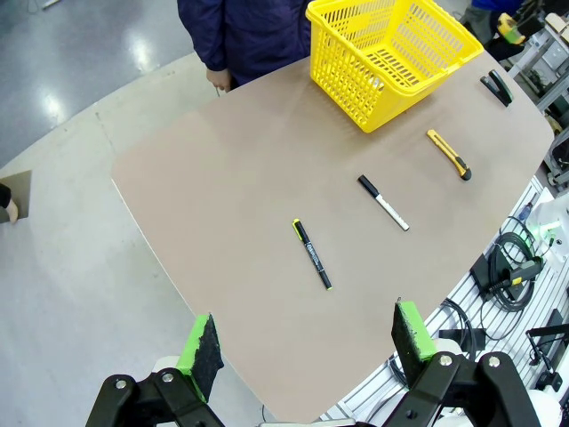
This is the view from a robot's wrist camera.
<question>Guess how far the spot at (23, 122) is from the lens. (Unit: cm)</question>
<answer>147.3 centimetres from the camera.</answer>
<question>What distance is the spot at (119, 239) from the camera at (cm)?</question>
<answer>I'd estimate 135.8 centimetres.</answer>
<question>Given the pen at (311, 253) and the utility knife at (449, 154), return the one closer to the camera.</question>
<answer>The pen is nearer the lens.</answer>
